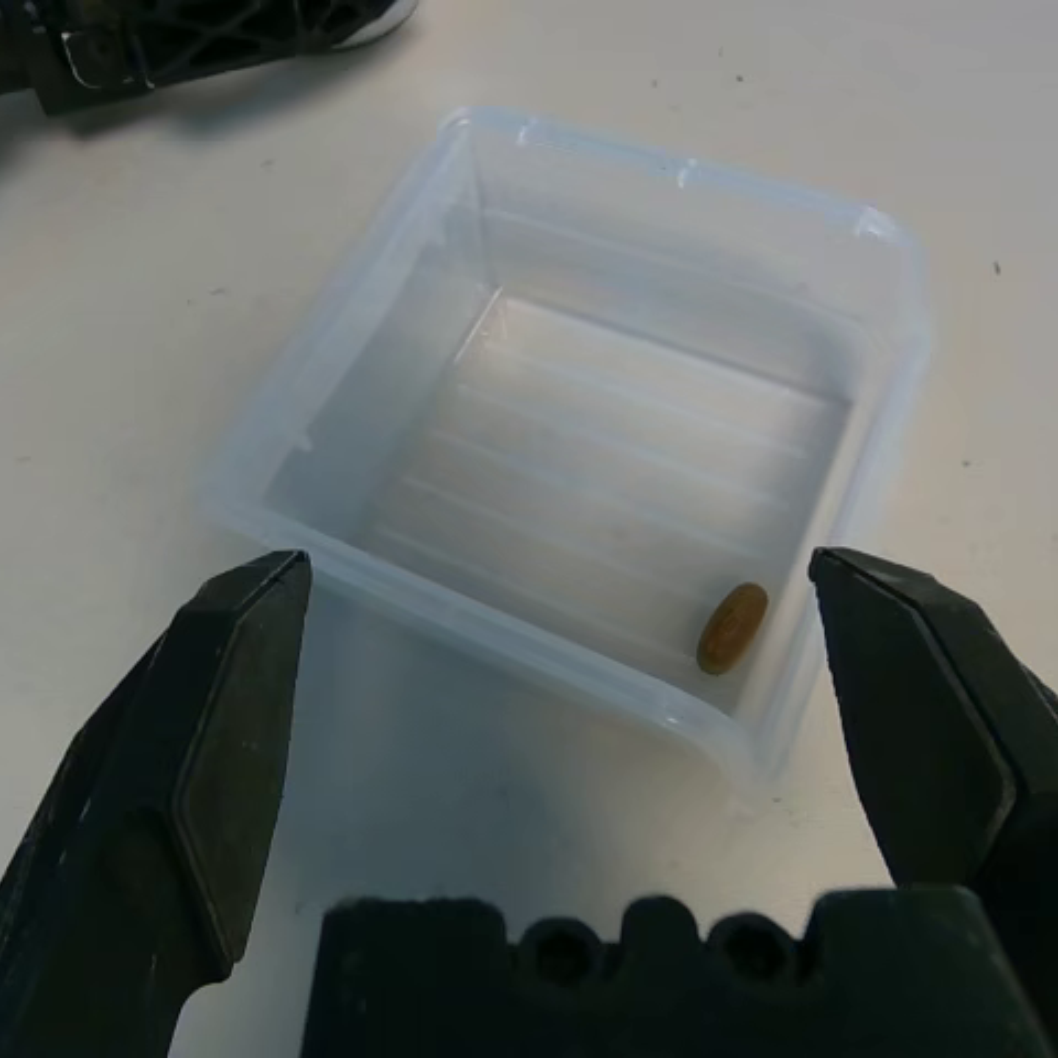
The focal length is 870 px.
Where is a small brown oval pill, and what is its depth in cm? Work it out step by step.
Pixel: (735, 622)
Edge pixels: (709, 673), (753, 584)
Size in the image = √((753 - 709)² + (673 - 584)²) = 99 px
Real size ≈ 1.6 cm
Depth = focal length × real size / size in the image = 870 × 1.6 / 99 = 14.1 cm
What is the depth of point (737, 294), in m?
0.172
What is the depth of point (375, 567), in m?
0.146
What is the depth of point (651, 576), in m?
0.150
